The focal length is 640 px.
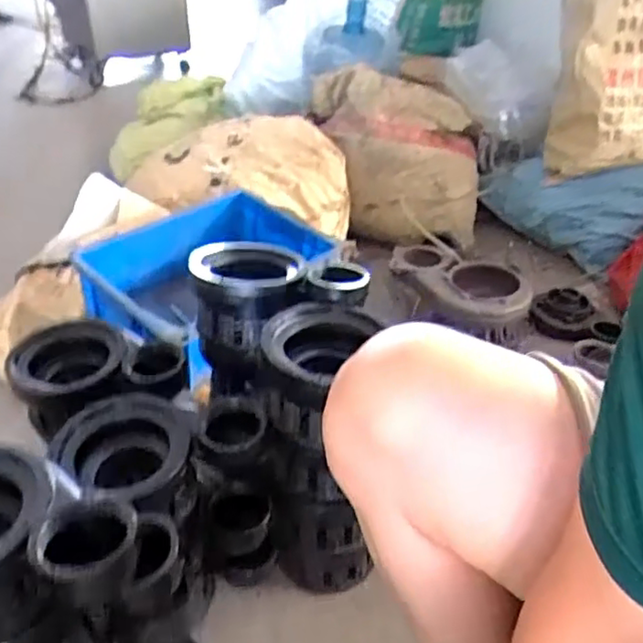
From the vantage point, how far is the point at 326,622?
774 millimetres

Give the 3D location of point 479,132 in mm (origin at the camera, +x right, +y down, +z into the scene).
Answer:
(382, -457, 1548)

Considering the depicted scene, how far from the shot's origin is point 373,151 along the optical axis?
1.439 meters

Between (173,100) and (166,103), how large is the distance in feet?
0.085

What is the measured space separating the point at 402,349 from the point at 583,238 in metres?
1.130

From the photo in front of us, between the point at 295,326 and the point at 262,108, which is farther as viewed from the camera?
the point at 262,108

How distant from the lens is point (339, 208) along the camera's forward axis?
4.666 feet

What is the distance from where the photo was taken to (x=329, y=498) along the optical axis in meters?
0.713

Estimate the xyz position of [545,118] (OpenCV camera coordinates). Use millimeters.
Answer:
(522, -473, 1495)

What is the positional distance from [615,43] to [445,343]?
3.695 feet

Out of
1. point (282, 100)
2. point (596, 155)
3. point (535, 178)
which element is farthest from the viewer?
point (282, 100)

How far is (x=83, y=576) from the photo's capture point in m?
0.446

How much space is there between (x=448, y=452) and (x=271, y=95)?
1692 mm

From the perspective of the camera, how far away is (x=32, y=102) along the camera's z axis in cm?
254.2

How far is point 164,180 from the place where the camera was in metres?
1.455

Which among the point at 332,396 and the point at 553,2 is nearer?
the point at 332,396

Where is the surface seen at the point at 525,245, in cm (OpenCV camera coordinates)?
(47.6, -17.7, 149.7)

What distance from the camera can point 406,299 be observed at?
1384mm

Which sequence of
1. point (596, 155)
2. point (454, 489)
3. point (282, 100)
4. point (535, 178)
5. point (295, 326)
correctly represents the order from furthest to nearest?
1. point (282, 100)
2. point (535, 178)
3. point (596, 155)
4. point (295, 326)
5. point (454, 489)

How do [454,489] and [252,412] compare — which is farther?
[252,412]

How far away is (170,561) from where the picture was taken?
1.749 feet

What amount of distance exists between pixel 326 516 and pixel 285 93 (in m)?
1.487

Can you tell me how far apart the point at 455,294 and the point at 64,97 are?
2.106 meters
